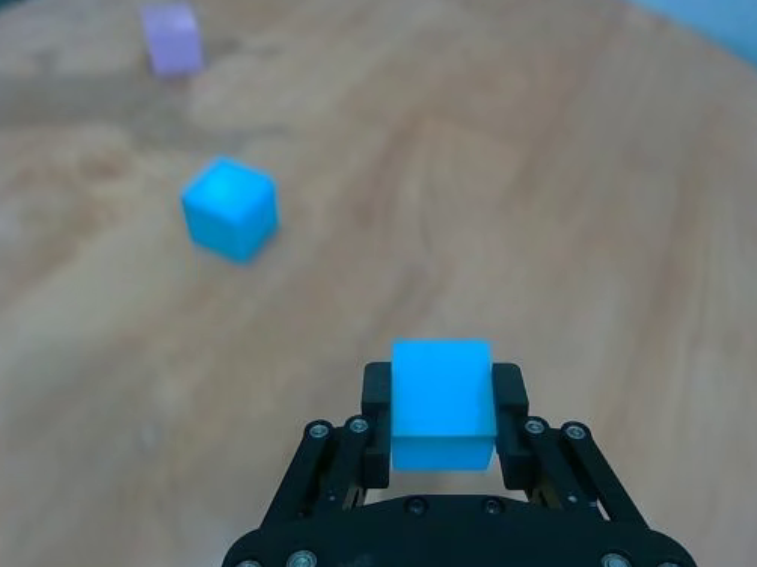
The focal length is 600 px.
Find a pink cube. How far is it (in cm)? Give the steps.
Pixel: (172, 33)
Opposite edges: (167, 4), (181, 75)
Span in pixels = √((181 - 167)² + (75 - 4)²) = 72 px
Real span ≈ 4.4 cm
Distance = focal length · real span / span in pixels = 600 · 4.4 / 72 = 36.7 cm
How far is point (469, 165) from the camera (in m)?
0.339
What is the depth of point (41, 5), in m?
0.411
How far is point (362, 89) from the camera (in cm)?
37.8
